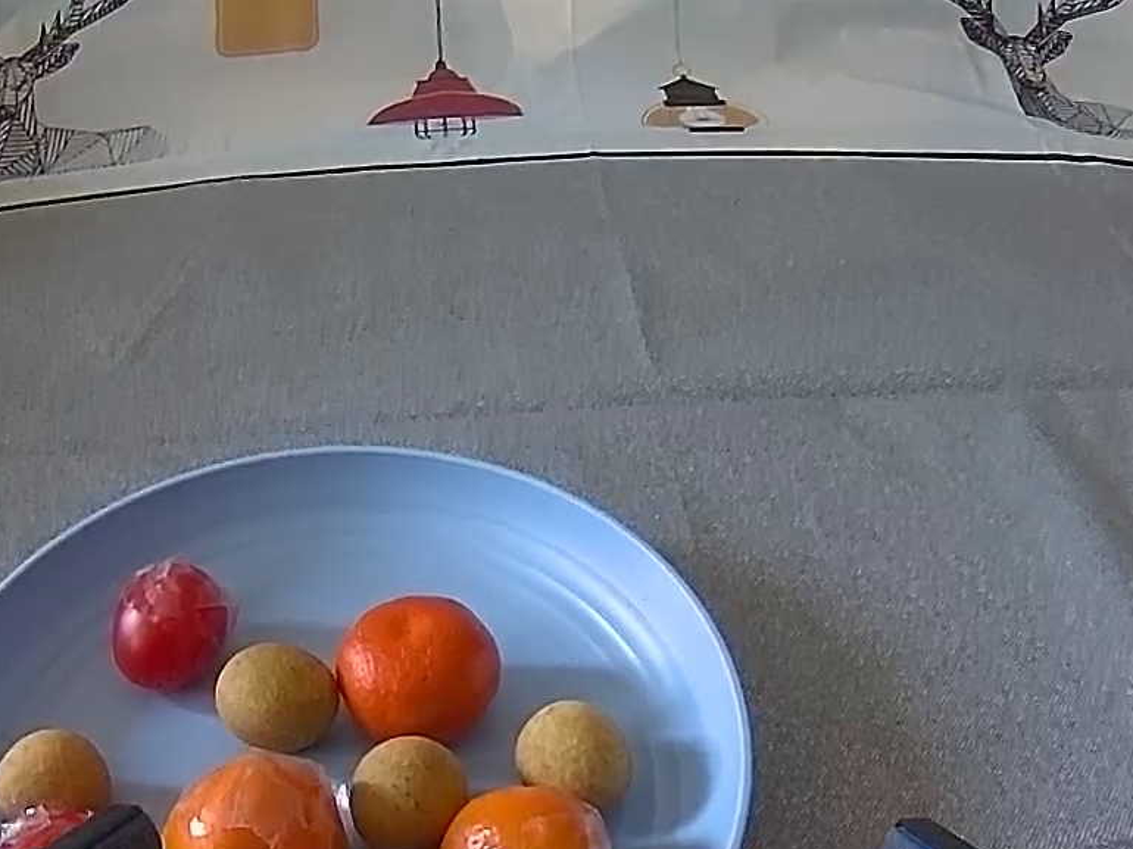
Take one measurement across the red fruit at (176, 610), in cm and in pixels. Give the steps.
True size ≈ 3.3 cm
Edge pixels: (140, 684), (198, 567)
Apparent size = √((198 − 140)² + (684 − 567)²) = 131 px
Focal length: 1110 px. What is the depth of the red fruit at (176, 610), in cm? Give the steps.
Distance = focal length × true size ÷ apparent size = 1110 × 3.3 ÷ 131 = 28.0 cm
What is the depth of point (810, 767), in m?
0.260
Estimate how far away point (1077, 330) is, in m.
0.408
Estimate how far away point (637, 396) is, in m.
0.374
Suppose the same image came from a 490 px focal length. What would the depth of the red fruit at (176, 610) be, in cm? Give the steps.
Distance = focal length × true size ÷ apparent size = 490 × 3.3 ÷ 131 = 12.3 cm
